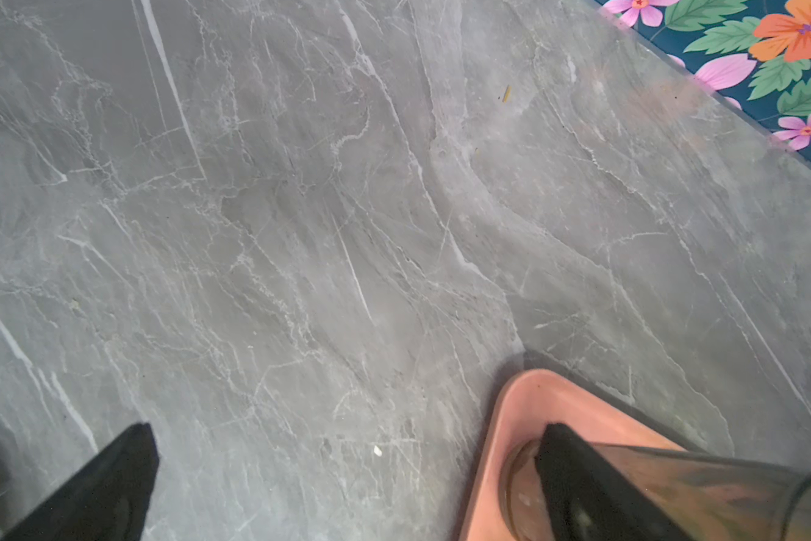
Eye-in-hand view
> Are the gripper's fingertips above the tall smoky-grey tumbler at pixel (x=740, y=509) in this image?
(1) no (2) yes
2
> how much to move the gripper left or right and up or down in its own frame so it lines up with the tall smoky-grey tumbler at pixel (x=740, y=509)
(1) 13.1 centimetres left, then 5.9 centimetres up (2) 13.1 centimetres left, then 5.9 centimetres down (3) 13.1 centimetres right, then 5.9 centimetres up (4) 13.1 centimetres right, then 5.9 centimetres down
4
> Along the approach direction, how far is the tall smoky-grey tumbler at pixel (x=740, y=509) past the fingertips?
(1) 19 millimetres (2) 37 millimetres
1
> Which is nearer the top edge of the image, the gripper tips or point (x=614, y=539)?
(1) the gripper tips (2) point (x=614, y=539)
1
